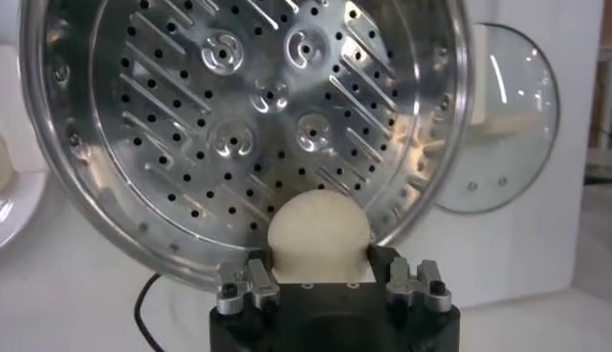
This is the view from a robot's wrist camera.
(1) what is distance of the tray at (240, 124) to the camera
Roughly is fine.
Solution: The tray at (240, 124) has a depth from the camera of 28 centimetres.
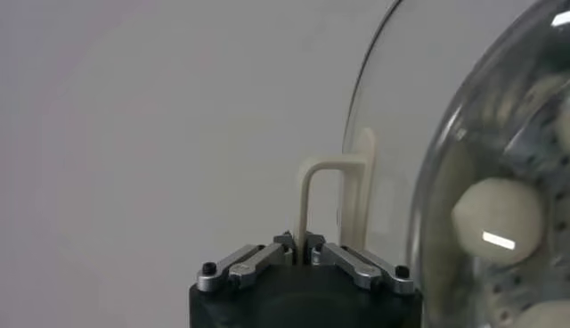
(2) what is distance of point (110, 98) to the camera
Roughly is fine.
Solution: Point (110, 98) has a depth from the camera of 49 centimetres.
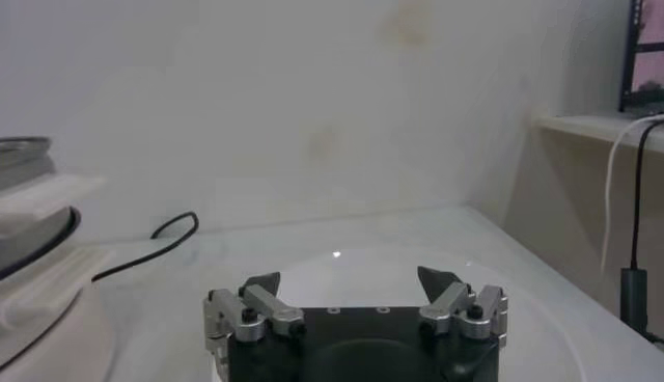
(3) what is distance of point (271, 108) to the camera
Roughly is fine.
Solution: Point (271, 108) has a depth from the camera of 57 centimetres.
